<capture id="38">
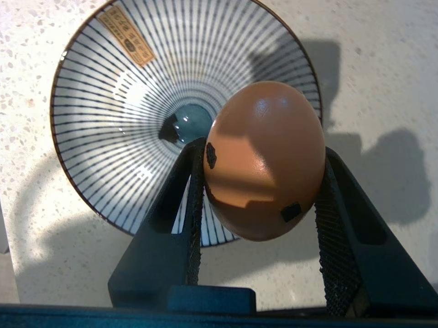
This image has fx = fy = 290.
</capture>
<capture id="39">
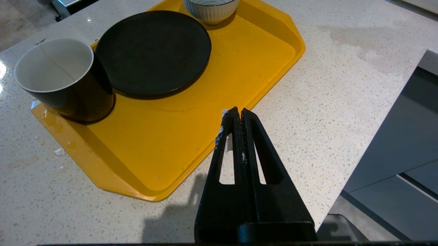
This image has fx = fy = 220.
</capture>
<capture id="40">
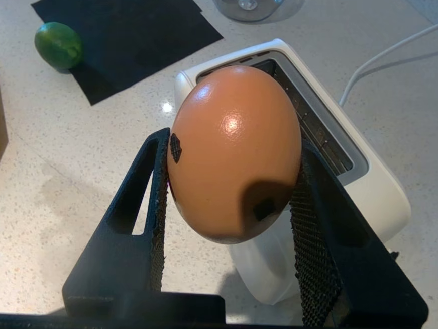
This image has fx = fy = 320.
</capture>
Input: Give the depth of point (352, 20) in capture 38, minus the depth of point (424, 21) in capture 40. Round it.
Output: -37 centimetres
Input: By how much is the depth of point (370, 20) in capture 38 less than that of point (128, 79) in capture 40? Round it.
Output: 27 centimetres
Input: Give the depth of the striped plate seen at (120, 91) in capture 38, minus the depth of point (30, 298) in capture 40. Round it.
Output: -13 centimetres
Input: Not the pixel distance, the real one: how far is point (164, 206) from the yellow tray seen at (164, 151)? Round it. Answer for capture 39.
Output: 8 centimetres
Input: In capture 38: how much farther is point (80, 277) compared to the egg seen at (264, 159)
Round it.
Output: 17 centimetres
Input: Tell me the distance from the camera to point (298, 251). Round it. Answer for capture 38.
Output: 27 centimetres
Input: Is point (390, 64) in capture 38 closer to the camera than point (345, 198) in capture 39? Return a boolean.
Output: True
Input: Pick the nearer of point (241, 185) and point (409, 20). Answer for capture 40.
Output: Point (241, 185)
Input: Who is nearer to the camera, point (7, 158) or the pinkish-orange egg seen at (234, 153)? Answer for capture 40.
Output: The pinkish-orange egg seen at (234, 153)
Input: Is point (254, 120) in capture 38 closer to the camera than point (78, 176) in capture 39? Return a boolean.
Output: True
